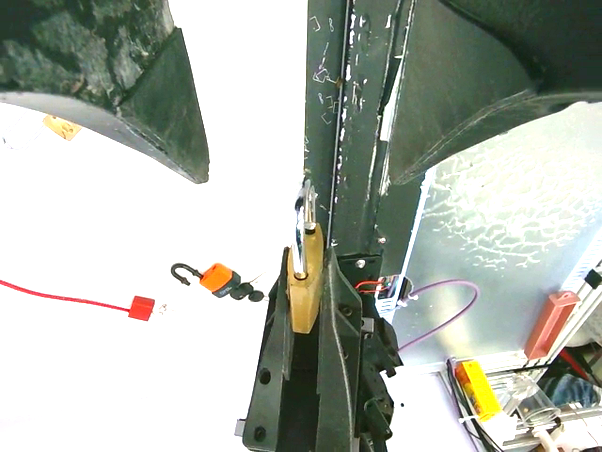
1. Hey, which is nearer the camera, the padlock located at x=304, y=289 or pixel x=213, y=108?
The padlock located at x=304, y=289.
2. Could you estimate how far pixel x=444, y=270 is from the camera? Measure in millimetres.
609 millimeters.
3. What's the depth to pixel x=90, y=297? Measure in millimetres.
528 millimeters.
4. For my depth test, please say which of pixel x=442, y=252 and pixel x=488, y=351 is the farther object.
Pixel x=488, y=351.
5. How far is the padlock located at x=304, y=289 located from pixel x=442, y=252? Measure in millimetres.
464 millimeters.
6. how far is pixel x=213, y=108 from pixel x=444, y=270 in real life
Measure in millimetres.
446 millimeters.
